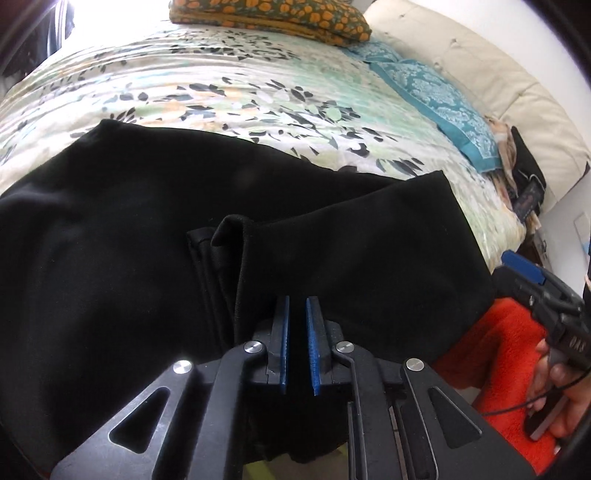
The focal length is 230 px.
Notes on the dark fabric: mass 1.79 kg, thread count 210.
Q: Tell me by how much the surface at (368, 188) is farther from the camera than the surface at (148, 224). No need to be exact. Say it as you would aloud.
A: nine centimetres
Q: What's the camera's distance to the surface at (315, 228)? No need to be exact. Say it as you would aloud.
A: fourteen centimetres
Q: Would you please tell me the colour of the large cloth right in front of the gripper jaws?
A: It is black.
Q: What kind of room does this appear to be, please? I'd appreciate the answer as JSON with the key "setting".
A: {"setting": "bedroom"}
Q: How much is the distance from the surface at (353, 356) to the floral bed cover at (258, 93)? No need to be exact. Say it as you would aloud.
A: thirty-four centimetres
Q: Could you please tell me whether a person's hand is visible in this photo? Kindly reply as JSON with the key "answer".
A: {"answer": "yes"}
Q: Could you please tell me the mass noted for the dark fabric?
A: The noted mass of the dark fabric is 1.79 kg.
